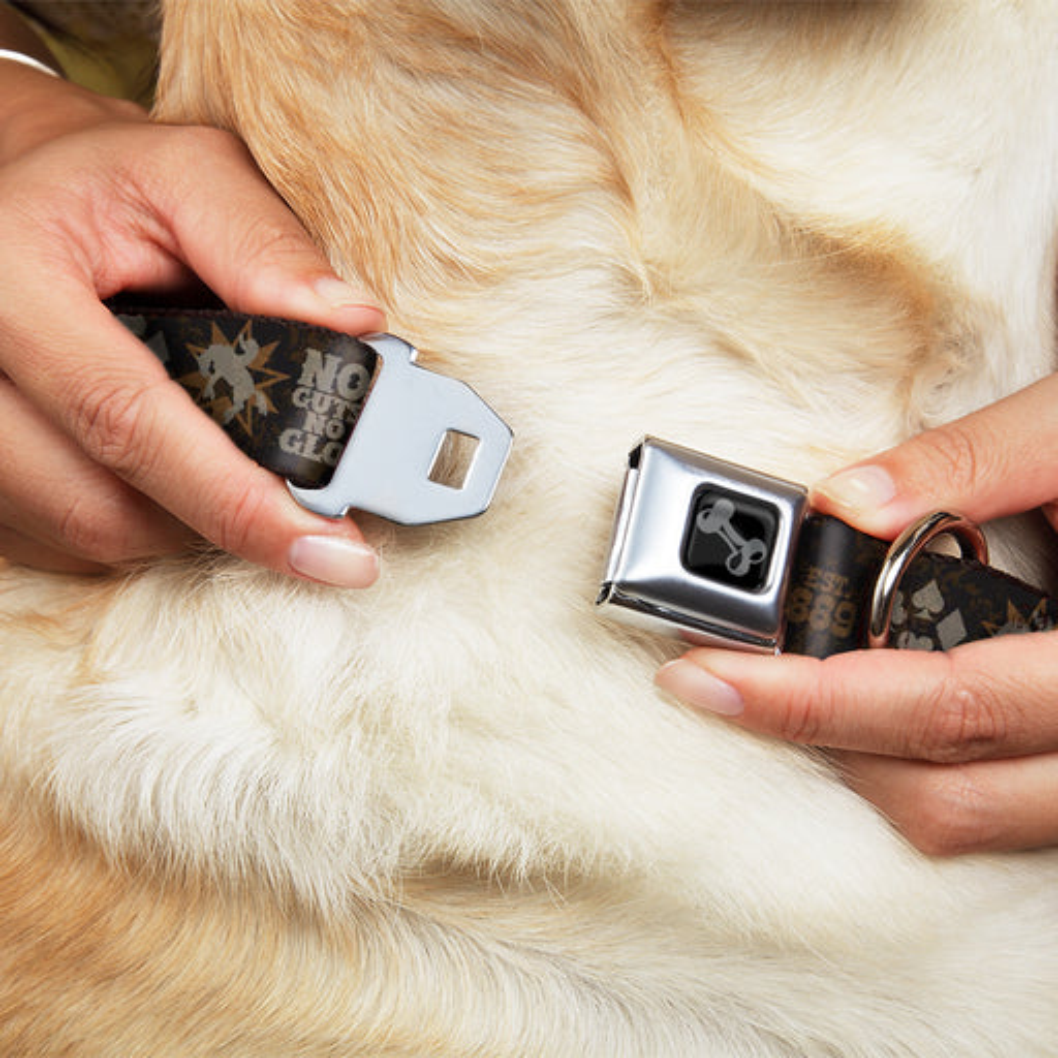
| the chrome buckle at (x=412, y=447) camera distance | 0.239 meters |
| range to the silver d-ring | 0.239 meters |
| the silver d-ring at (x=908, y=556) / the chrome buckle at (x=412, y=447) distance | 0.081 meters |
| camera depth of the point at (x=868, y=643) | 0.247 meters |
